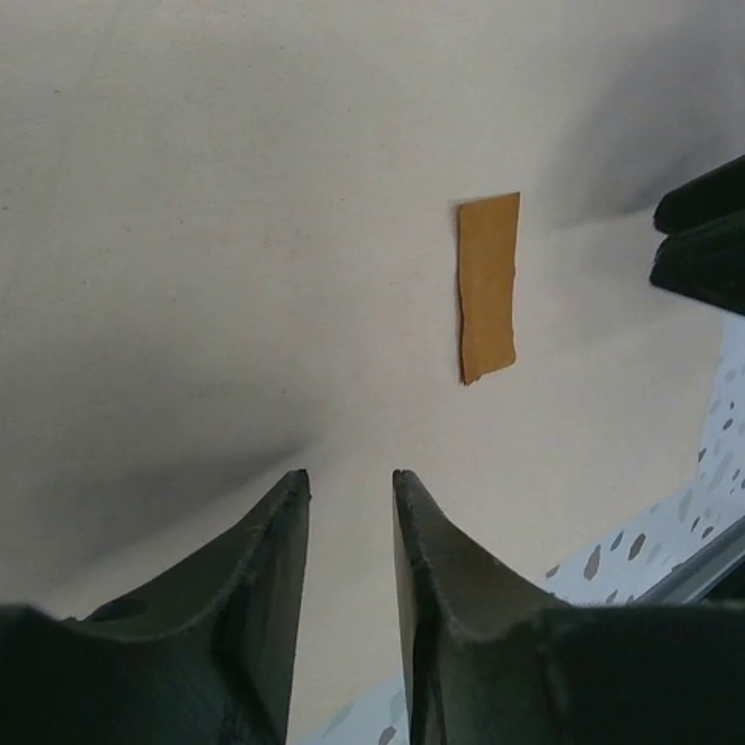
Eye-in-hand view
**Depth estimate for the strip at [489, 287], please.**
184mm

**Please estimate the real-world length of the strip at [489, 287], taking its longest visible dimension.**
56mm

